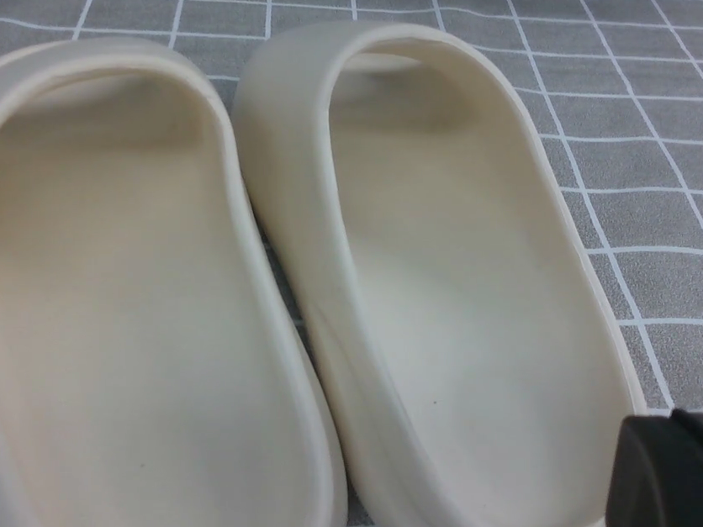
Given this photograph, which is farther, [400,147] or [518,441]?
[400,147]

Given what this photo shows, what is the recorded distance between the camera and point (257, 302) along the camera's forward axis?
0.715ft

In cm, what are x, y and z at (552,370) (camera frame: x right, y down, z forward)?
(6.2, 3.3, 23.0)

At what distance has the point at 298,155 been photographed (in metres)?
0.232

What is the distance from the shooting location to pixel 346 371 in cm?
21.2

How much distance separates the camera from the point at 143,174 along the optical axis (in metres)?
0.255

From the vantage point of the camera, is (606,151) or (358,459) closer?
(358,459)

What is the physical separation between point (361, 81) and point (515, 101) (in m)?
0.063

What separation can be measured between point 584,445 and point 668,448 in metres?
0.118

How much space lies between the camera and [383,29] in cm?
23.8

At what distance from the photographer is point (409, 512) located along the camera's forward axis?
0.636ft

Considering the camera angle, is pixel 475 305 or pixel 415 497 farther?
pixel 475 305

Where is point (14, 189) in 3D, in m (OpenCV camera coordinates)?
(-0.103, -0.023, 0.238)

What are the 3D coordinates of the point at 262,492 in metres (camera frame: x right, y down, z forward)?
(-0.023, 0.059, 0.195)

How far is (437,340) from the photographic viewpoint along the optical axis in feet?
0.786

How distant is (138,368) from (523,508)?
0.114 metres

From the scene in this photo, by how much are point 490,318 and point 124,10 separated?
26.2 centimetres

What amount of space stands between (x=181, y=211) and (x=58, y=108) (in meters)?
0.049

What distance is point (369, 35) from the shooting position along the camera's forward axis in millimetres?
235

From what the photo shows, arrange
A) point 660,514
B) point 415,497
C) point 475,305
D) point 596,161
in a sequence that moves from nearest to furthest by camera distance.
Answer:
point 660,514
point 415,497
point 475,305
point 596,161

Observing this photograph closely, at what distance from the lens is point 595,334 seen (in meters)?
0.229

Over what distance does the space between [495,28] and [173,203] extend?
24.9 cm

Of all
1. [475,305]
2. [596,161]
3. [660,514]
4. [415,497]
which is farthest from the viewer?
[596,161]
